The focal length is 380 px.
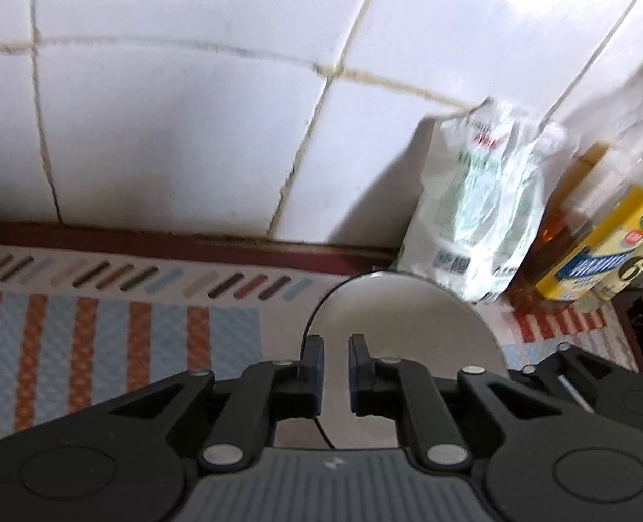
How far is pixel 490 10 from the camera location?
0.482ft

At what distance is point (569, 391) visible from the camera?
6.46 inches

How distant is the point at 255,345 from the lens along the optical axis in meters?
0.216

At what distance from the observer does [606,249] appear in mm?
237

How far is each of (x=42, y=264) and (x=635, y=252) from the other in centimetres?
48.5

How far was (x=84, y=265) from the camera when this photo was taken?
0.203 m

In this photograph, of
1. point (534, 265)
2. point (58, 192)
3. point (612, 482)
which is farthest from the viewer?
point (534, 265)

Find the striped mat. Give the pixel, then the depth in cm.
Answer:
(87, 349), 17.7 cm

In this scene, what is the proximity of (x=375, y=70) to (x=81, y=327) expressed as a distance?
209 millimetres

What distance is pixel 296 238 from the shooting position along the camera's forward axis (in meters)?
0.275

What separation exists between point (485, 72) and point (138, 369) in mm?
250

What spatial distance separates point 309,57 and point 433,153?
9.5cm

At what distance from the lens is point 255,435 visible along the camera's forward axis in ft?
0.217

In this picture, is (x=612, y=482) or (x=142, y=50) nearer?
(x=612, y=482)

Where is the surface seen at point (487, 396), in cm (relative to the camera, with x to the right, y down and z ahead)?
(3.8, 3.1, 7.8)

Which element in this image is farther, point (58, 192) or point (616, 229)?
point (616, 229)

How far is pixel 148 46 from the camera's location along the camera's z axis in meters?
0.140

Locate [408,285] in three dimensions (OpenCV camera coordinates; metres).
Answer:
(0.045, 0.012, 0.192)
